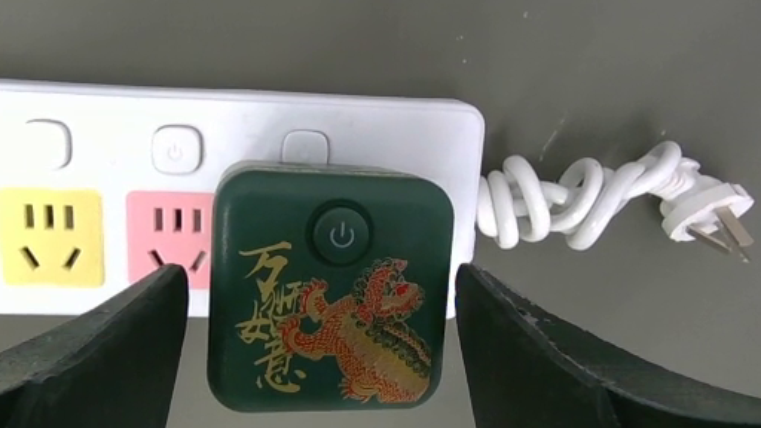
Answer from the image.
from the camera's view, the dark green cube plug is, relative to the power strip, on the right.
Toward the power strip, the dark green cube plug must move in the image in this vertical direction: up.
